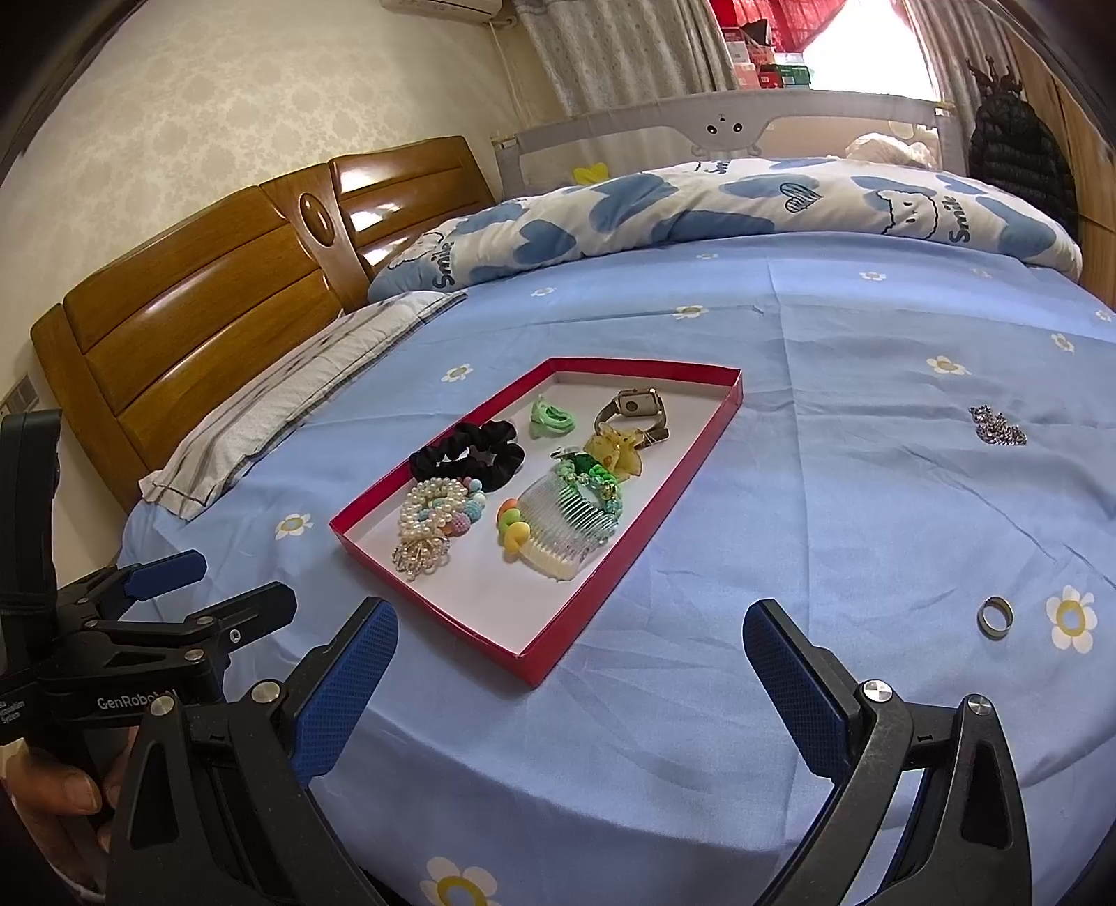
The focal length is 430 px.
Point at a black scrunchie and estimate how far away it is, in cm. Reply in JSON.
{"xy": [468, 454], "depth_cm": 32.6}
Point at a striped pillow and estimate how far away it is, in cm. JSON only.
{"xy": [293, 405], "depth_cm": 60.5}
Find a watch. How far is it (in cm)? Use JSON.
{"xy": [632, 412], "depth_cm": 35.3}
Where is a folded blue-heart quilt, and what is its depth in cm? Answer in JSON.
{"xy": [733, 203], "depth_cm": 71.4}
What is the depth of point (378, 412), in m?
0.53
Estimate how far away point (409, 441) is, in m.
0.43
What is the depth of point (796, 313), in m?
0.43
